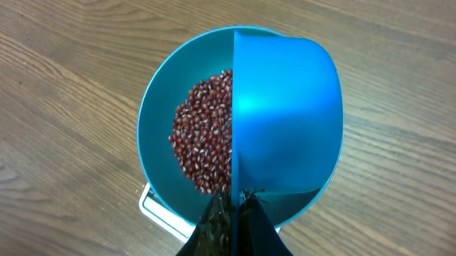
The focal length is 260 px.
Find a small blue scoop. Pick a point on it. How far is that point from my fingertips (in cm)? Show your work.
Where the fingertips would meet: pixel (240, 206), depth ≈ 9.5 cm
Small blue scoop: pixel (286, 88), depth ≈ 10.3 cm
Ahead = object depth - fingertip depth = 10.3 - 9.5 = 0.8 cm
Right of the fingertips ≈ 1.8 cm
Down from the fingertips ≈ -4.4 cm
Distance = √(ahead² + right² + down²) = √(0.8² + 1.8² + (-4.4)²) = 4.8 cm
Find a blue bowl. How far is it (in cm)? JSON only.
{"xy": [201, 57], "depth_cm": 24.3}
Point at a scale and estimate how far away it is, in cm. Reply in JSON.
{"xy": [169, 221], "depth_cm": 28.7}
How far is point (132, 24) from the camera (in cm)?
36.2
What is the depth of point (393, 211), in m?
0.261
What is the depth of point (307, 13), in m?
0.316
